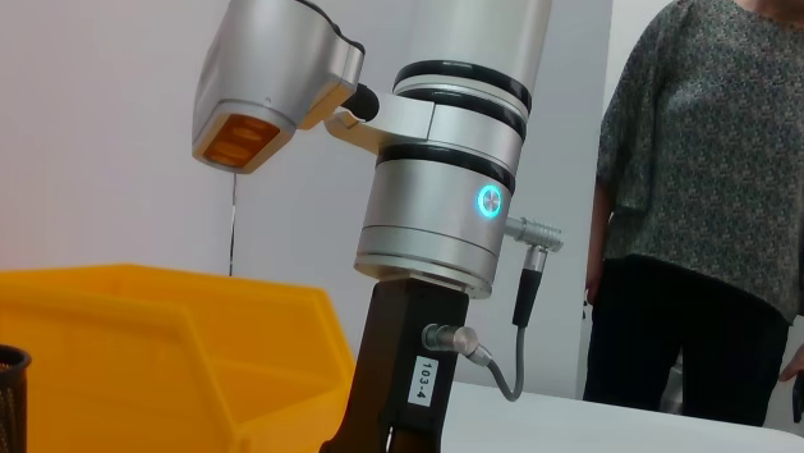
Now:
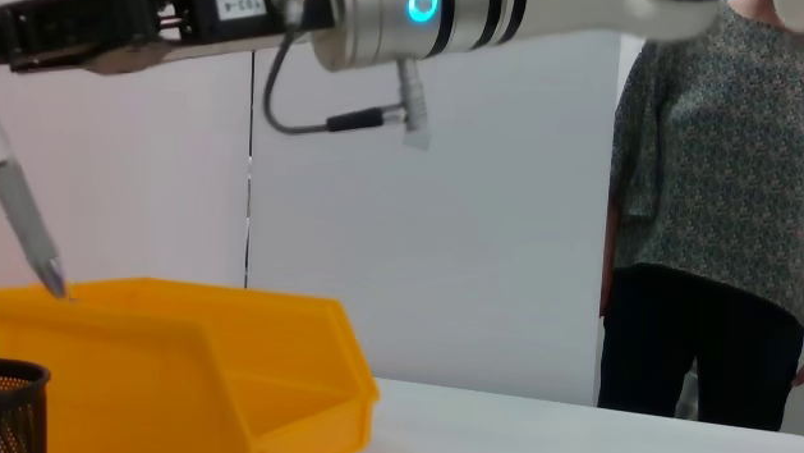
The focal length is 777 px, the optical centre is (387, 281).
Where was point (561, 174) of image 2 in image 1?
[548, 168]
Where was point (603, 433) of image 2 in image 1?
[585, 425]
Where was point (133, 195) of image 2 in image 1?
[117, 180]
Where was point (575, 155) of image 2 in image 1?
[563, 149]
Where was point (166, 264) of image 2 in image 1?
[150, 250]
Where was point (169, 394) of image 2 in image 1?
[151, 381]
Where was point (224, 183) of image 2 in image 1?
[210, 170]
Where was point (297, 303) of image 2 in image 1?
[282, 292]
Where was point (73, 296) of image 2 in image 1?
[55, 281]
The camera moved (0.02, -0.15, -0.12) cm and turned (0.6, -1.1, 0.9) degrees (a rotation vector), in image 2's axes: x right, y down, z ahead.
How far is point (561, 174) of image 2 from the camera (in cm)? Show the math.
In image 1: (548, 168)
Lens distortion: small
With the camera's turn undone = (548, 168) rotated by (-0.6, 1.1, -0.9) degrees = (562, 173)
Shift in x = 562 - 561 = 1 px, too small to triangulate
Estimated depth: about 81.1 cm
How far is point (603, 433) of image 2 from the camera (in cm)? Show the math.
In image 1: (585, 425)
Lens distortion: small
With the camera's turn undone = (585, 425) rotated by (-0.6, 1.1, -0.9) degrees = (604, 431)
Shift in y = 431 - 433 = -2 px, too small to triangulate
Estimated depth: about 67.8 cm
